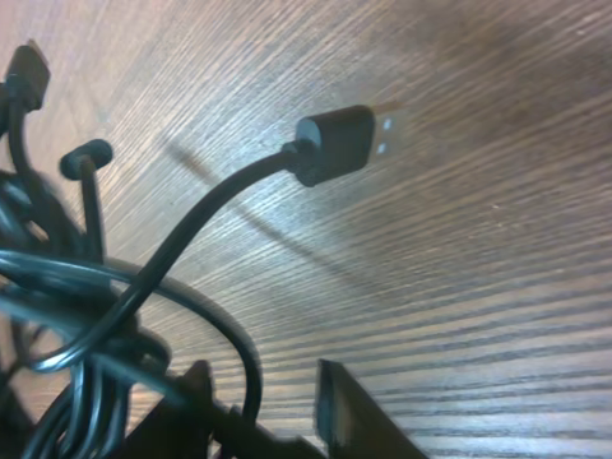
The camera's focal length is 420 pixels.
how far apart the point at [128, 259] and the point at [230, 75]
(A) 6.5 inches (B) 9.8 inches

(A) 6.5 inches

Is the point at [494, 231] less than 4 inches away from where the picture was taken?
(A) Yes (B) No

(B) No

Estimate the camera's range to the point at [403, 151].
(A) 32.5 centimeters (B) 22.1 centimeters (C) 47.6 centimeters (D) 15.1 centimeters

(D) 15.1 centimeters

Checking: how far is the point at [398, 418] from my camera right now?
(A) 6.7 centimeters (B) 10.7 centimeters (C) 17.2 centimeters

(C) 17.2 centimeters

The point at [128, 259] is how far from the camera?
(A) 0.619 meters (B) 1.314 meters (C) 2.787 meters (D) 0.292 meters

(D) 0.292 meters

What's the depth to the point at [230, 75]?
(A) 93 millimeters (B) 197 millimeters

(B) 197 millimeters

